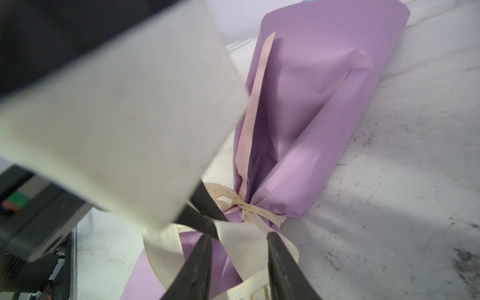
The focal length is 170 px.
### How should I move — left/right, up/down — so the gripper aims at the wrapping paper seen at (337, 39) in centimetres? Format: JSON Positive means left and down.
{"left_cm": -9.0, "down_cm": -9.9}

### Along the approach vector, what's the offset from the TCP to the wrapping paper seen at (337, 39) in centimetres? Format: JSON
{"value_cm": 10.6}

